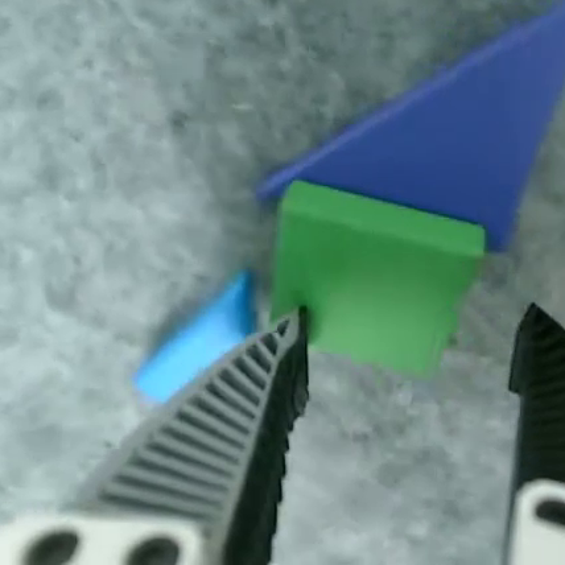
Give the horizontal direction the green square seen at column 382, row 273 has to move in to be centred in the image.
left
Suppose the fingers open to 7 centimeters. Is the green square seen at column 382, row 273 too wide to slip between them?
nope
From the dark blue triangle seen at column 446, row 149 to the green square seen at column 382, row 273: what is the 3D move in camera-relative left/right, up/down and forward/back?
left by 1.1 centimeters, down by 2.2 centimeters, forward by 0.4 centimeters
